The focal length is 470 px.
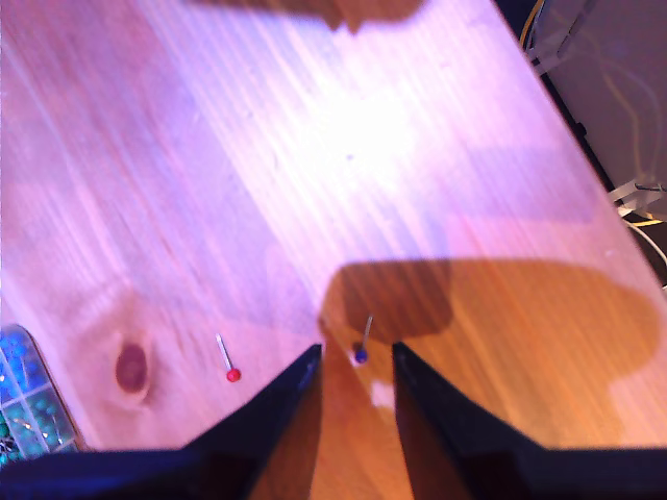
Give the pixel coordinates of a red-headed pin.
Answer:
(232, 374)

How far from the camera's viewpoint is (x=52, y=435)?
0.152 meters

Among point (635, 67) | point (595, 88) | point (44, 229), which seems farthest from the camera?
point (595, 88)

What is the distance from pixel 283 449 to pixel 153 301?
83 mm

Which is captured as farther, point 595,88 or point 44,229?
point 595,88

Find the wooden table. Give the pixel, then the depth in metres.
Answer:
(345,135), 0.138 metres

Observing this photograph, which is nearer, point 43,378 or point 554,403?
point 554,403

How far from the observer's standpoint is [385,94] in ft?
0.444

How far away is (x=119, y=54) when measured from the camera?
0.146 meters

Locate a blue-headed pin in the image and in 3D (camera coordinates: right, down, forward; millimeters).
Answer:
(360, 355), at (6, 30, 142)

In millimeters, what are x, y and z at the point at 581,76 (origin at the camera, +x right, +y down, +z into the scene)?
(289, -216, 570)

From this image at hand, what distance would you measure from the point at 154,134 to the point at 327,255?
0.216 ft

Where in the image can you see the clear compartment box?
[22, 405]

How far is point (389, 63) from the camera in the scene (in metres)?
0.134

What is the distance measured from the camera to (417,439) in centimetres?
10.2

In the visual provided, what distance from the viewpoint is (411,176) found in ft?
0.446

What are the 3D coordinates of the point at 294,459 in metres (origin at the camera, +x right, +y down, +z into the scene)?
(-0.009, 0.042, 0.097)

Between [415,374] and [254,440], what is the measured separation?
0.136 feet

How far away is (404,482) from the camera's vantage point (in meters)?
0.144

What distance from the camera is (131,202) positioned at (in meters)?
0.150
